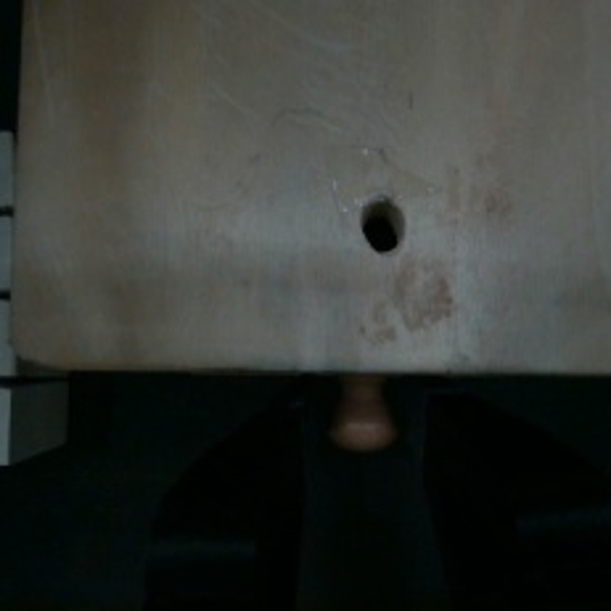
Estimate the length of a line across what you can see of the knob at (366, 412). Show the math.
Physical size ≈ 1.7 cm
Opposite edges: (337, 412), (390, 412)
Size in pixels = 390 - 337 = 53 px
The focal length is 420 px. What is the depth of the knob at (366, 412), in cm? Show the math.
Distance = focal length * physical size / size in pixels = 420 * 1.7 / 53 = 13.5 cm
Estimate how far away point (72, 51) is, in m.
0.08
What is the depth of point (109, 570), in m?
0.18
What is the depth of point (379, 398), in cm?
13.1
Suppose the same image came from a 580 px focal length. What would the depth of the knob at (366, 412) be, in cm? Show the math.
Distance = focal length * physical size / size in pixels = 580 * 1.7 / 53 = 18.6 cm
